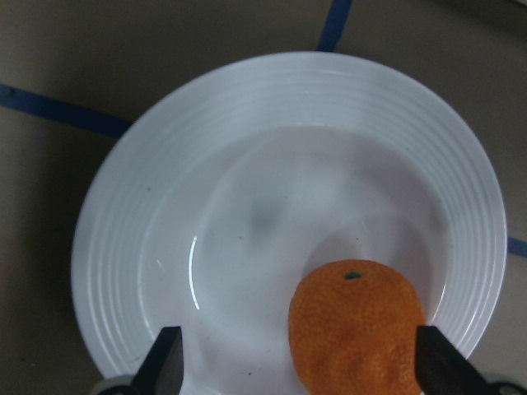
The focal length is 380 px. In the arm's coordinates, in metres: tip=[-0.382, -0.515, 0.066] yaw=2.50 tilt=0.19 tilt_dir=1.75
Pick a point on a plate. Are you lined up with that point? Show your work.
Plate: at (282, 164)
Where the gripper would land: (273, 274)
Offset right in the image ~ 0.004 m
Offset up in the image ~ 0.065 m
Image right, in the arm's axes = (cos(yaw), sin(yaw)) = (cos(2.50), sin(2.50)) = (-0.801, 0.598)
Image up, in the arm's axes = (-sin(yaw), cos(yaw)) = (-0.598, -0.801)
Move = offset right * image right + offset up * image up = 0.004 * (-0.801, 0.598) + 0.065 * (-0.598, -0.801) = (-0.042, -0.050) m
Target = tip + move = (-0.382, -0.515) + (-0.042, -0.050) = (-0.424, -0.565) m
Distance to move = sqrt((-0.042)**2 + (-0.050)**2) = 0.065 m
Lined up (within 0.02 m)? 0.065 >= 0.02, so no
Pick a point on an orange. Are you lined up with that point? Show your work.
Orange: at (356, 310)
Where the gripper would land: (273, 274)
Offset right in the image ~ 0.031 m
Offset up in the image ~ 0.002 m
Image right, in the arm's axes = (cos(yaw), sin(yaw)) = (cos(2.50), sin(2.50)) = (-0.801, 0.598)
Image up, in the arm's axes = (-sin(yaw), cos(yaw)) = (-0.598, -0.801)
Move = offset right * image right + offset up * image up = 0.031 * (-0.801, 0.598) + 0.002 * (-0.598, -0.801) = (-0.026, 0.017) m
Target = tip + move = (-0.382, -0.515) + (-0.026, 0.017) = (-0.408, -0.498) m
Distance to move = sqrt((-0.026)**2 + 0.017**2) = 0.031 m
Lined up (within 0.02 m)? 0.031 >= 0.02, so no
